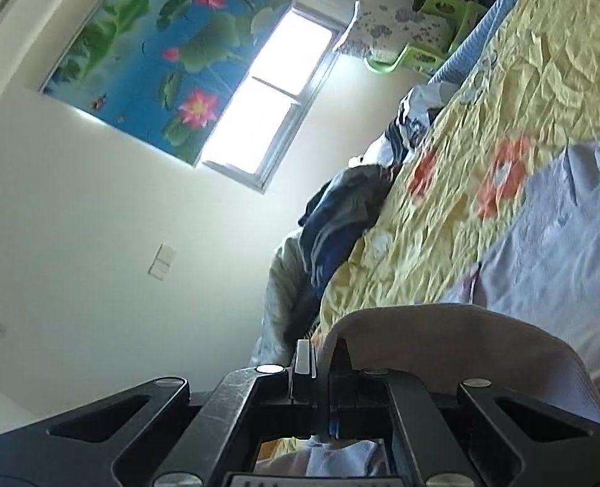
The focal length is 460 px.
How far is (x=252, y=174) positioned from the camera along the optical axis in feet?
8.190

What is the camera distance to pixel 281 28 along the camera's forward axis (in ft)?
8.373

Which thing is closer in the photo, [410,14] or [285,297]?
[285,297]

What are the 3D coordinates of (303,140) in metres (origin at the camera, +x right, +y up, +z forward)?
(0.019, 0.565, 2.505)

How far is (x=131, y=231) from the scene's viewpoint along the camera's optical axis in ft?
7.910

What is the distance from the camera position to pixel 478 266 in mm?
391

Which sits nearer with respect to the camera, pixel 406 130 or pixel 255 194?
pixel 406 130

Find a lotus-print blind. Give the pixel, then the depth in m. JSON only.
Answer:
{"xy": [160, 42], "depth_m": 2.471}

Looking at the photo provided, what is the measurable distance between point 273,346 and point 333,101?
1.620 metres

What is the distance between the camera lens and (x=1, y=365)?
2.279 metres

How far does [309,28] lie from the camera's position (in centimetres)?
257.1

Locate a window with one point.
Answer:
(272, 98)

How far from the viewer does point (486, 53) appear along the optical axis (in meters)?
0.680

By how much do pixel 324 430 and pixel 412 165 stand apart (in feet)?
2.749

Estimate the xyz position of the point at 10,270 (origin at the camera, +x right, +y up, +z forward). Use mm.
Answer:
(-1689, -160, 2329)

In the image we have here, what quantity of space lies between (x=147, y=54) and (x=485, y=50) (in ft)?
7.487

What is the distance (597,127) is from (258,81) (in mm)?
2438

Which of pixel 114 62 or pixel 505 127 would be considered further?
pixel 114 62

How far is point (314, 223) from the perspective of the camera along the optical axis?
1033mm
